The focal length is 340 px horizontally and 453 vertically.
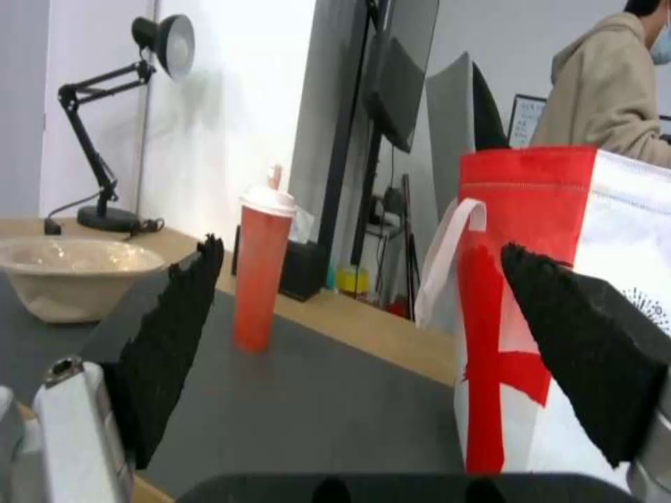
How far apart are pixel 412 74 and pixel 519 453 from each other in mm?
1141

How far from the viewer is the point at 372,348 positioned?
2.212 feet

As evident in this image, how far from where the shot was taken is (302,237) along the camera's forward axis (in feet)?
2.70

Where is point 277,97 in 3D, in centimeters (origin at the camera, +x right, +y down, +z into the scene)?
(-16.4, -32.4, 94.9)

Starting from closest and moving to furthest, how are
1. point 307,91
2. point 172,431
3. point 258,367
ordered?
1. point 172,431
2. point 258,367
3. point 307,91

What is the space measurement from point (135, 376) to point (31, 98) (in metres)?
1.47

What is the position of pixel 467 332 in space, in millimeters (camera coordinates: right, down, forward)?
(131, 61, 335)

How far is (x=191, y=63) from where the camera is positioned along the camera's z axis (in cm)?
92.2

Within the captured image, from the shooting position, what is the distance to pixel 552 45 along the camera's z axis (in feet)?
7.65

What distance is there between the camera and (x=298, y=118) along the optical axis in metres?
0.93

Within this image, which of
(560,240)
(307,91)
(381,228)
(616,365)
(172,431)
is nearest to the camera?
(616,365)

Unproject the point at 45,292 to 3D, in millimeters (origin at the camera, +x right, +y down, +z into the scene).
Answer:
(-369, 39, 427)

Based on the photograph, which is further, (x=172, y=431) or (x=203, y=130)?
(x=203, y=130)

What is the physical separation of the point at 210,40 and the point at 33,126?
26.53 inches

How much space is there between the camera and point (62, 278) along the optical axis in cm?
42.6

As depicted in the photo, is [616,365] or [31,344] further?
[31,344]

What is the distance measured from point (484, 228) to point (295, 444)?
27.7 centimetres

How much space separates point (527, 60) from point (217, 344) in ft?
8.71

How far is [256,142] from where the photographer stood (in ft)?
3.21

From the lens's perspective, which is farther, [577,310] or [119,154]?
[119,154]

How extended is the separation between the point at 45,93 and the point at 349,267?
113.2cm

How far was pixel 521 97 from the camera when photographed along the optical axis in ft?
7.46

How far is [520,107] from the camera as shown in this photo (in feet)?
7.51
